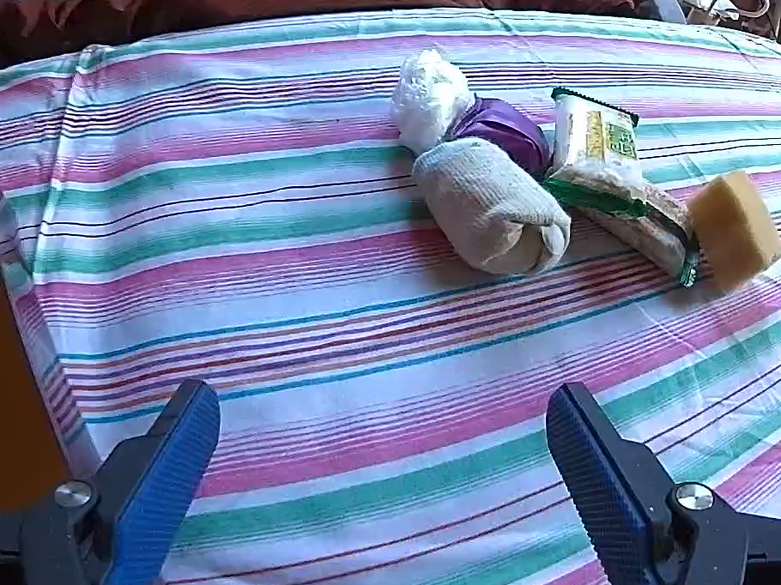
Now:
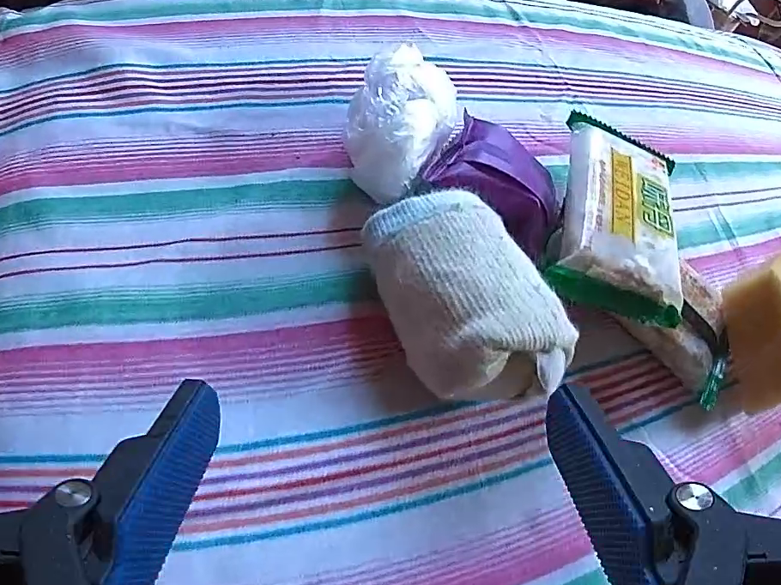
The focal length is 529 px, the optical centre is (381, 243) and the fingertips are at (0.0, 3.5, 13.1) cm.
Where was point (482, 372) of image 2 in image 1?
[505, 239]
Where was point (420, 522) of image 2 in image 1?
[476, 361]
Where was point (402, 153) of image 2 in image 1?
[435, 118]
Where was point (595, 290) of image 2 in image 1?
[579, 193]
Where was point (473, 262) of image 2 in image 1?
[491, 173]
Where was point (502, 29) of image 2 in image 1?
[498, 39]
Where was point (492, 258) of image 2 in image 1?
[503, 171]
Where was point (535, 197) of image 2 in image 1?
[531, 142]
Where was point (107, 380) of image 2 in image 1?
[239, 278]
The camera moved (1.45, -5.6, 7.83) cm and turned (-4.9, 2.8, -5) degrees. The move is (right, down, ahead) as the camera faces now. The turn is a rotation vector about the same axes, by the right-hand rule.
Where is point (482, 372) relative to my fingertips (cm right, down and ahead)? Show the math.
Same point in image 1: (505, 239)
Lens distortion: small
With the camera's turn undone = (505, 239) rotated by (4.9, -2.8, 5) degrees = (480, 204)
Disparity in y = 204 − 372 = -168 px
Pixels from centre = 204 − 243 = -39 px
Depth = (focal length × move down − pixels from centre × move ahead) ÷ disparity = (529 × (-5.6) − (-39) × 7.83) ÷ (-168) = (-2962.4 − (-305.37)) ÷ (-168) = -2657.03 ÷ (-168) = 15.8 cm
Right of the camera ≈ 3.1 cm
Down from the camera ≈ 4.0 cm
Offset = (right, down, depth) − fingertips = (3.1, 4.0, 15.8) − (0.0, 3.5, 13.1) = (3.1, 0.5, 2.7) cm
Between the fingers? no
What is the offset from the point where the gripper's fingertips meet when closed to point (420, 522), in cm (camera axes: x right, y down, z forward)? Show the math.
Same point in image 1: (476, 361)
Lens distortion: too large to triangulate
Depth ≈ 15.5 cm
Right of the camera ≈ 1.3 cm
Down from the camera ≈ 9.1 cm
Offset = (right, down, depth) − fingertips = (1.3, 9.1, 15.5) − (0.0, 3.5, 13.1) = (1.3, 5.6, 2.4) cm
Between the fingers? no
